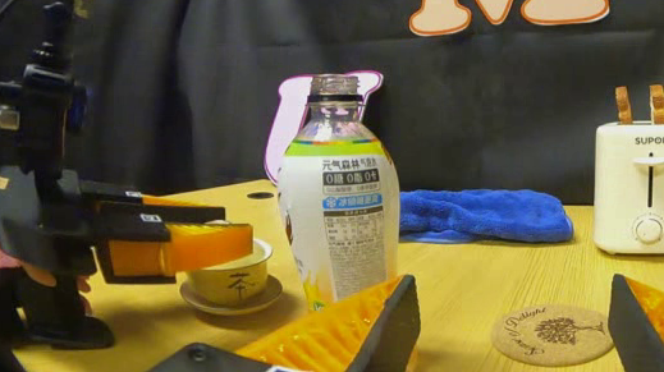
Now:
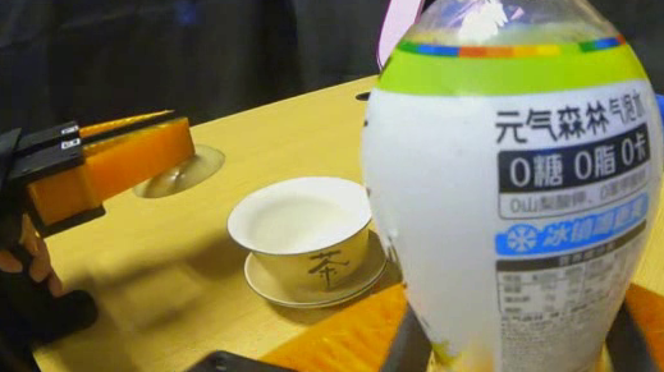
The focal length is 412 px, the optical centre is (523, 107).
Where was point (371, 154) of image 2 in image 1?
[285, 199]
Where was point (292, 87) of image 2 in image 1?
[187, 183]
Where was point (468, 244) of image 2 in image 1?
[326, 235]
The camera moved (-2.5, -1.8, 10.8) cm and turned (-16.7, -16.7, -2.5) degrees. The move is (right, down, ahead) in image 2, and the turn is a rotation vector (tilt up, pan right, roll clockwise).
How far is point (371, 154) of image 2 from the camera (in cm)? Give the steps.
Same point in image 1: (285, 199)
Lens distortion: too large to triangulate
Depth by eye ≈ 7.4 cm
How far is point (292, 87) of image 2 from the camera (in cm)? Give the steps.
Same point in image 1: (187, 183)
Lens distortion: too large to triangulate
Depth by eye ≈ 84.3 cm
